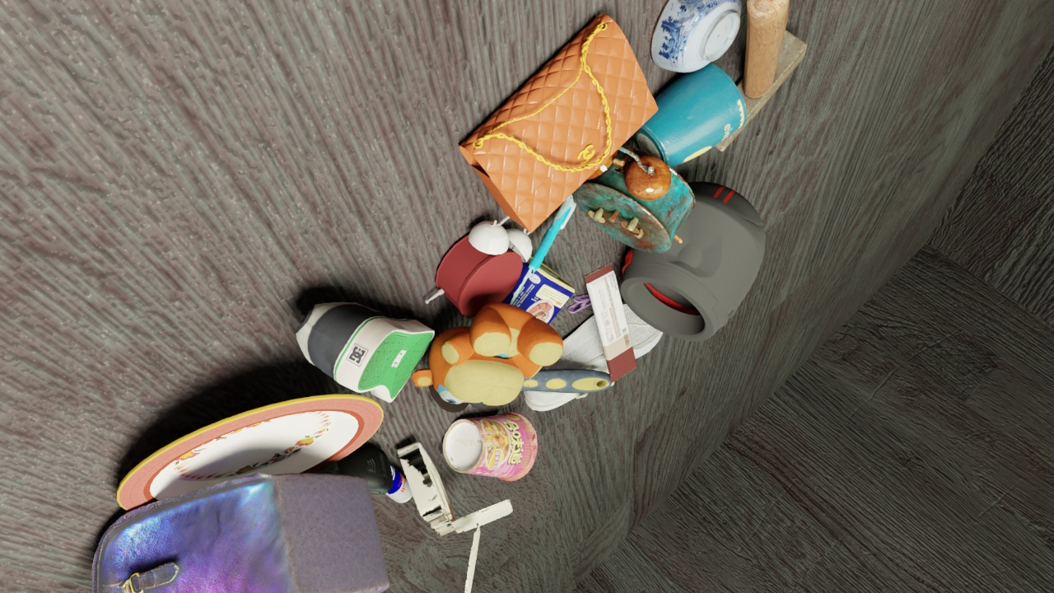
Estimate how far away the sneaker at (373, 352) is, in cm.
70.3
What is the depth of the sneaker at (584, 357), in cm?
111.8
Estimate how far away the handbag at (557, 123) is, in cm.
68.4
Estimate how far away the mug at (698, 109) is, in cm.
84.3
